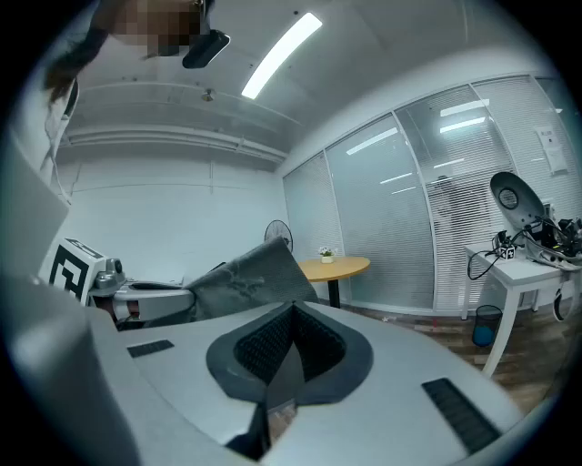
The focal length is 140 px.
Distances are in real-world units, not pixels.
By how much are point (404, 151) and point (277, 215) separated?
234.2 centimetres

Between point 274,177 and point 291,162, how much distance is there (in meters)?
0.55

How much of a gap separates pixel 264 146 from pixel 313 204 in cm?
139.1

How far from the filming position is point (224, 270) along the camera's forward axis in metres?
0.17

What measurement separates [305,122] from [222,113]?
1.50 meters

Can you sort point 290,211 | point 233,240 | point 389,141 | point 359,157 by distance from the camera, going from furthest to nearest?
point 290,211 > point 233,240 > point 359,157 > point 389,141

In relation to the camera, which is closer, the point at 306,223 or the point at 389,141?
the point at 389,141

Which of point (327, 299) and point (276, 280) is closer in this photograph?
point (276, 280)

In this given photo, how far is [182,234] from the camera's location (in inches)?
68.57

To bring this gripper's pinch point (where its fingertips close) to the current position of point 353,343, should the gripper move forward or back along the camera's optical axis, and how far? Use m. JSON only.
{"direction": "back", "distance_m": 0.056}

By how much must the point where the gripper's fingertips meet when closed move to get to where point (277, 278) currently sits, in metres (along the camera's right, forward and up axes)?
(-0.017, 0.094, -0.016)

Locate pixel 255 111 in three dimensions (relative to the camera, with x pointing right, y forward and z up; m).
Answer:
(-0.712, 2.035, 2.302)

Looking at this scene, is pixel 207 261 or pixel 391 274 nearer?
pixel 391 274

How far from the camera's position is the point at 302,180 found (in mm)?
2357

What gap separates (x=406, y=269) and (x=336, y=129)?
2133 mm

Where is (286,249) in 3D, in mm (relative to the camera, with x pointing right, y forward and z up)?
(-11, 214, -26)

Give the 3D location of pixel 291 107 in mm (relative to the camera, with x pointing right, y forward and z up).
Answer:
(-44, 2085, 2408)

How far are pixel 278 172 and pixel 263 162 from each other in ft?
1.35

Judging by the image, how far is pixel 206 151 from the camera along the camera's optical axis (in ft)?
6.74

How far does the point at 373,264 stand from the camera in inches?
60.83

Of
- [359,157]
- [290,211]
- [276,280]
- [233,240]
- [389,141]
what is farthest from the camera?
[290,211]

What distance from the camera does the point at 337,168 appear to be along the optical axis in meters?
1.81

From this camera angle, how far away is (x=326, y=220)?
204.1 cm

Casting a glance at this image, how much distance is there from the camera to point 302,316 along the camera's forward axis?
0.305 ft

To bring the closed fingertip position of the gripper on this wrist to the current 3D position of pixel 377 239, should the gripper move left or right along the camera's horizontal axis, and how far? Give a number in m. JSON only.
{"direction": "right", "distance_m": 1.015}

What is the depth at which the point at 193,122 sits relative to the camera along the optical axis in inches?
69.22

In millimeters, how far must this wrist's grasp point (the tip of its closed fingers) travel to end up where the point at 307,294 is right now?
117
